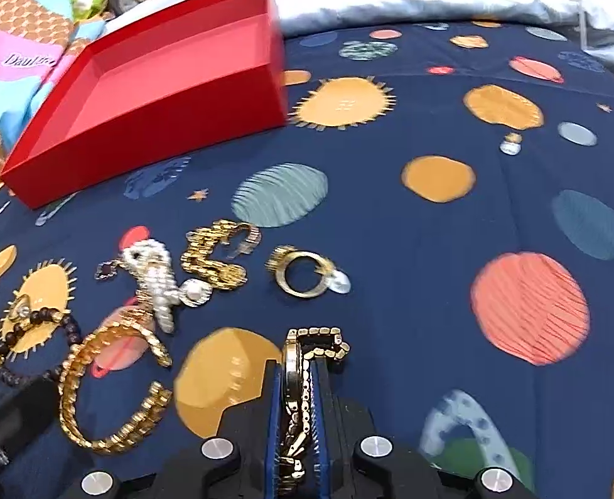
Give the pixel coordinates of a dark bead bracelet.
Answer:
(37, 338)

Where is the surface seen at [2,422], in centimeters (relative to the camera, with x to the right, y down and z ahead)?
(-9.6, 5.2, 8.5)

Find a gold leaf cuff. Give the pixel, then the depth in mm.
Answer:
[105, 394], 141 mm

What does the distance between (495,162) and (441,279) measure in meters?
0.084

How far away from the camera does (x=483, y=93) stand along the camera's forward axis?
0.234m

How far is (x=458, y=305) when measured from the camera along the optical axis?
0.134m

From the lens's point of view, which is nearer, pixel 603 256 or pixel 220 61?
pixel 603 256

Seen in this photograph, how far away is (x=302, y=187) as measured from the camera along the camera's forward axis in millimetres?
199

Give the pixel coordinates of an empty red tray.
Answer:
(144, 124)

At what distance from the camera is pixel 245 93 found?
0.225 meters

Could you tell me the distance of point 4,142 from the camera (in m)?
0.398

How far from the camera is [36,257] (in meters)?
0.225

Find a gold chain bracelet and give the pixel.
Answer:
[304, 394]

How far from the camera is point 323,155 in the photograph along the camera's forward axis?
215 millimetres

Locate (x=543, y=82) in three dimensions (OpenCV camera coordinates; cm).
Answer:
(18.1, -13.1, 23.8)

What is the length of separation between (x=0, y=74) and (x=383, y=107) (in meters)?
0.653

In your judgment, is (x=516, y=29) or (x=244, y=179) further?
(x=516, y=29)

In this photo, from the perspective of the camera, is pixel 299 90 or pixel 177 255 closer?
pixel 177 255

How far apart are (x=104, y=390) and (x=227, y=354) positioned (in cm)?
6.0

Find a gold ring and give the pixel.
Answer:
[304, 272]

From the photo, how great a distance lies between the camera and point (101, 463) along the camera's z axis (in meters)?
0.119

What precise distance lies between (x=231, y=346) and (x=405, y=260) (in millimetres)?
77

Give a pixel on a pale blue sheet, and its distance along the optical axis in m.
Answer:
(482,5), 0.340 m
